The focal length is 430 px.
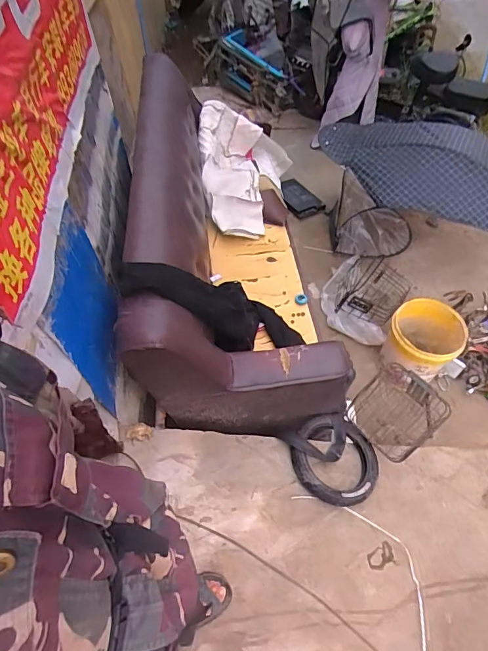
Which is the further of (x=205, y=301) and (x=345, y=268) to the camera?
(x=345, y=268)

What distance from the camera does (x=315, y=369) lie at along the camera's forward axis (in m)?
1.481

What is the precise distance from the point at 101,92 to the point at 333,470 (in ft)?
5.438

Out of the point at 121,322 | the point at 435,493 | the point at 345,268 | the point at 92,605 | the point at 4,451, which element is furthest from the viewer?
the point at 345,268

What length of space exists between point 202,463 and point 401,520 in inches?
29.62

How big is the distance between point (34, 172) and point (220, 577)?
1.228 metres

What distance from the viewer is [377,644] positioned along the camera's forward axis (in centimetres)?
129.4

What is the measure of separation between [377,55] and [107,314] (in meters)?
2.098

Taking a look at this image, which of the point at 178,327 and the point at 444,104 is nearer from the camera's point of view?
the point at 178,327

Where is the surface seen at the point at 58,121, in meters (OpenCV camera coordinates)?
(-0.517, -0.567, 1.186)

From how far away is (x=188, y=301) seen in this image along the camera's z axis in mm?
1405

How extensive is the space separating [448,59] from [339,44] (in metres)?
0.634

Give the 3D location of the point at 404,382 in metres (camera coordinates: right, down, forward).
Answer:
(0.647, 0.232, 1.721)

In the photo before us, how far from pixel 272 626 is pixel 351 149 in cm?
195.2

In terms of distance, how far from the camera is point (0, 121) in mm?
867

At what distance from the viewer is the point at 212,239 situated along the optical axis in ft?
6.870

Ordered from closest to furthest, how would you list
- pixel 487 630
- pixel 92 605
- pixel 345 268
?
1. pixel 92 605
2. pixel 487 630
3. pixel 345 268

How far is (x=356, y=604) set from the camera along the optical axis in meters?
1.347

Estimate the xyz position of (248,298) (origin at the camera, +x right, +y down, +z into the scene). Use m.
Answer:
(0.019, -0.123, 1.921)

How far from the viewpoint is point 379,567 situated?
4.721 feet

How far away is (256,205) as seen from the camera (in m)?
2.152

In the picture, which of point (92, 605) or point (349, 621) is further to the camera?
point (349, 621)

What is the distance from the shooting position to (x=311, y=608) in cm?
130.9
